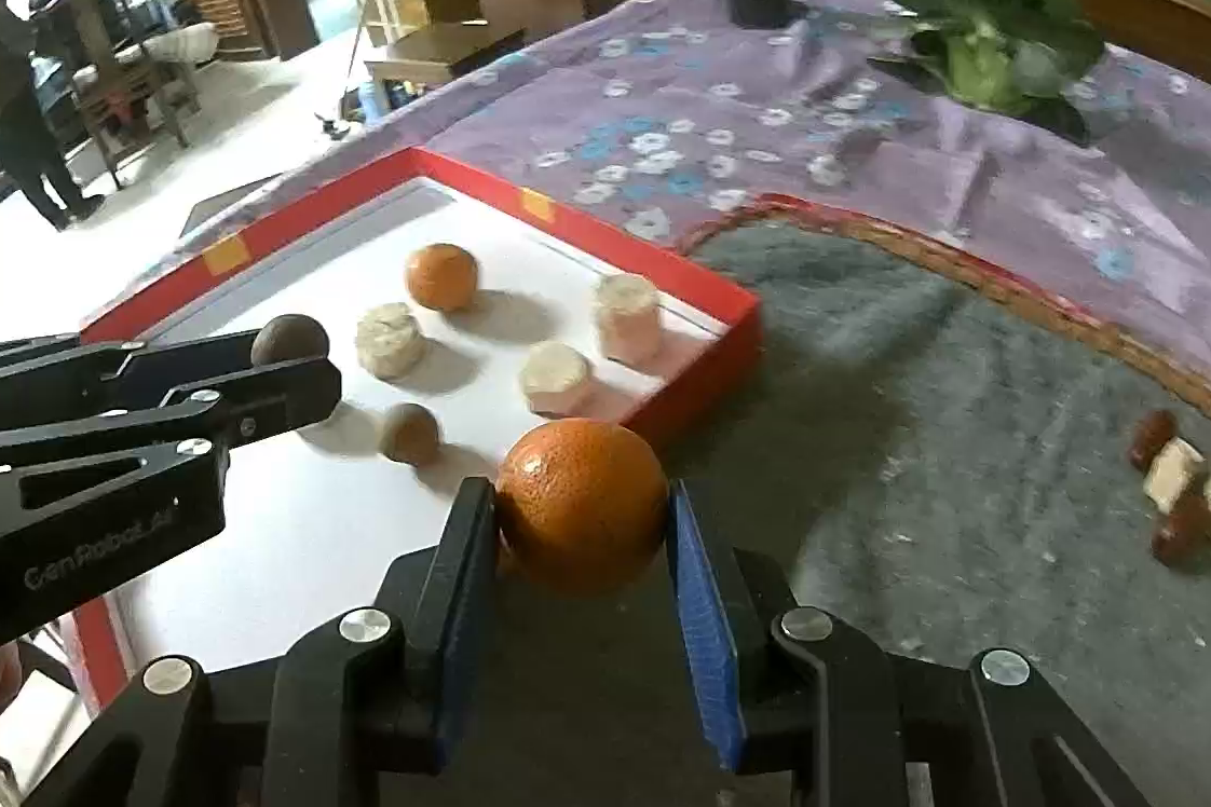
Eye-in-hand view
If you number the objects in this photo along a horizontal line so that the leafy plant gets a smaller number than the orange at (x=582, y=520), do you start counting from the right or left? right
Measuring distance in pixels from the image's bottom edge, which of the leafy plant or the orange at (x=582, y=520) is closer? the orange
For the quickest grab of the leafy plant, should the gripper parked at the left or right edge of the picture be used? right
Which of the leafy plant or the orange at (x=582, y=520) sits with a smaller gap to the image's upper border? the leafy plant
